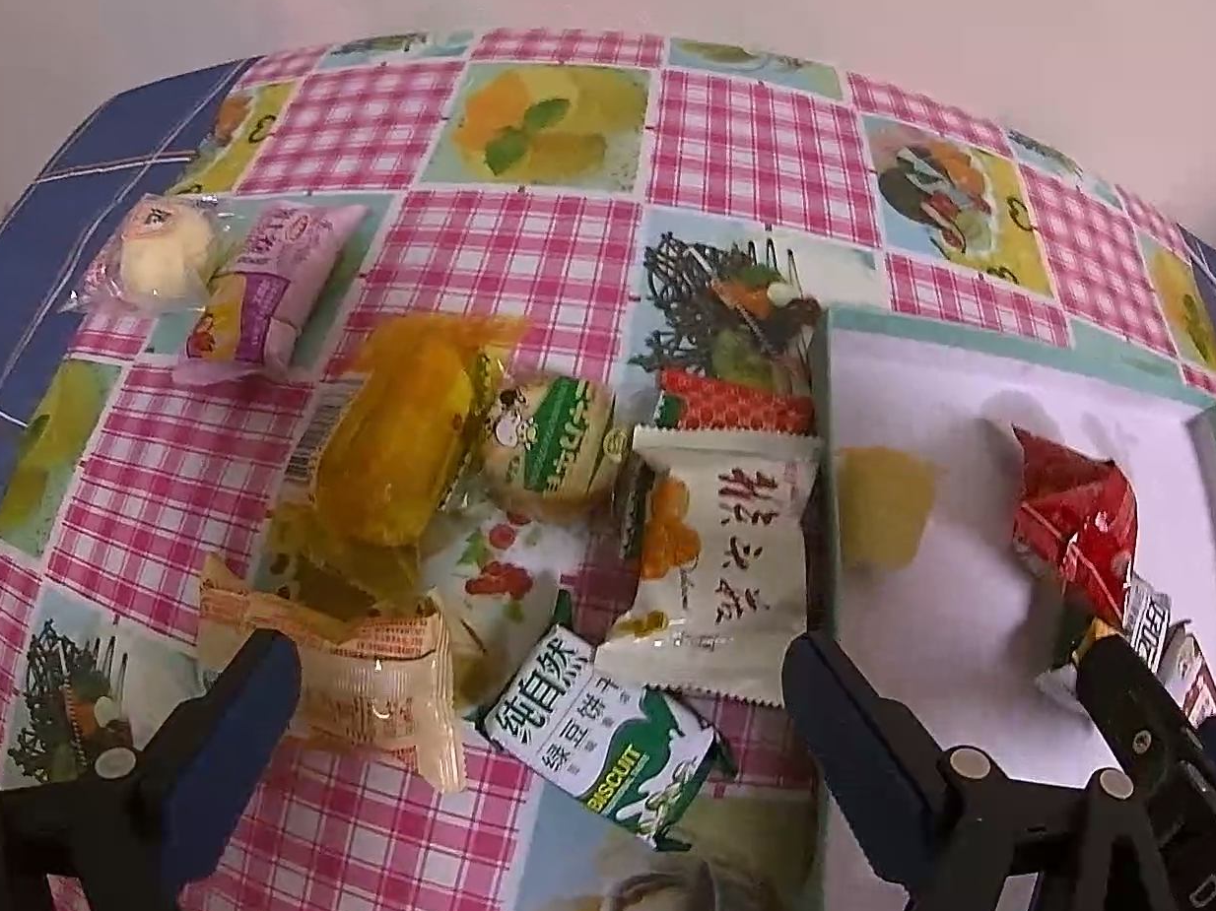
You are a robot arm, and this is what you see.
- To slide the pink packet near (275, 293) toward the green biscuit packet near (610, 727), which way should I push it, right or left, from the camera's view?
- Right.
- If this photo were flipped top to bottom, which half would the orange-printed packet near (364, 678) appear in, right or left?
- Left.
- If you read the image row by row starting at the top edge, which of the round green-labelled cake or the pink packet near (275, 293) comes up first?
- The pink packet.
- With the origin at the pink packet near (275, 293) and x increasing to the left in the image, is the green biscuit packet near (610, 727)'s x coordinate negative or positive?
- Negative.
- If a detector's box slid from the round green-labelled cake onto the orange-printed packet near (364, 678) by mistake, did it slide left or right?
- Left.
- To move the yellow packet near (403, 441) farther from the middle of the picture, which way would it have to go, left or right?
- Left.
